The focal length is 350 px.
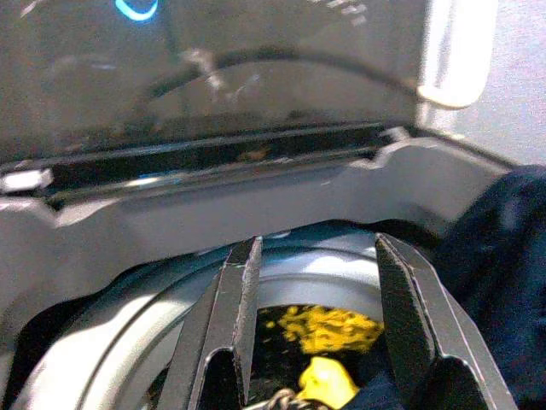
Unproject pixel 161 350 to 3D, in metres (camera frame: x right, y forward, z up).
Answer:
(-0.118, 0.360, -0.151)

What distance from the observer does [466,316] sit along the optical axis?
72 mm

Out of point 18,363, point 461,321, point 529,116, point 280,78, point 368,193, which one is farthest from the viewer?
point 529,116

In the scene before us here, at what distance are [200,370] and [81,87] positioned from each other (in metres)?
0.25

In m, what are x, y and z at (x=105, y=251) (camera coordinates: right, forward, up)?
(-0.132, 0.268, -0.036)

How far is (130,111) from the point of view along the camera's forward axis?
26.8cm

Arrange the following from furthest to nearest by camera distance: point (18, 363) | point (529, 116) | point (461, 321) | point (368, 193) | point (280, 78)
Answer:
1. point (529, 116)
2. point (368, 193)
3. point (280, 78)
4. point (18, 363)
5. point (461, 321)

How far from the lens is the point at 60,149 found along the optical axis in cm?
25.4

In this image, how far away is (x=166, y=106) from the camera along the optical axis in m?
0.28

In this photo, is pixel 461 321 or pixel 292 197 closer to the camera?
pixel 461 321

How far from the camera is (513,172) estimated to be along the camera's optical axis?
0.28 m

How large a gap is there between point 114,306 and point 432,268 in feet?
1.02

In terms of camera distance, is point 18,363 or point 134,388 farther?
point 134,388

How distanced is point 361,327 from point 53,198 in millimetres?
429

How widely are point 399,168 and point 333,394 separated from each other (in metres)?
0.33

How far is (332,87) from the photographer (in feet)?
1.10

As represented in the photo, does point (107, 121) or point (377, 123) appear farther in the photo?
point (377, 123)

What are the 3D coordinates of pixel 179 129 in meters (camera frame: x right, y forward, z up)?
(-0.080, 0.289, 0.063)

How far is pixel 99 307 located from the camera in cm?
31.6

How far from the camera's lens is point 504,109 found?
61.5 cm

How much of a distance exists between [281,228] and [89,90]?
0.662ft

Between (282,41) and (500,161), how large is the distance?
0.22m

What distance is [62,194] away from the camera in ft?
0.83
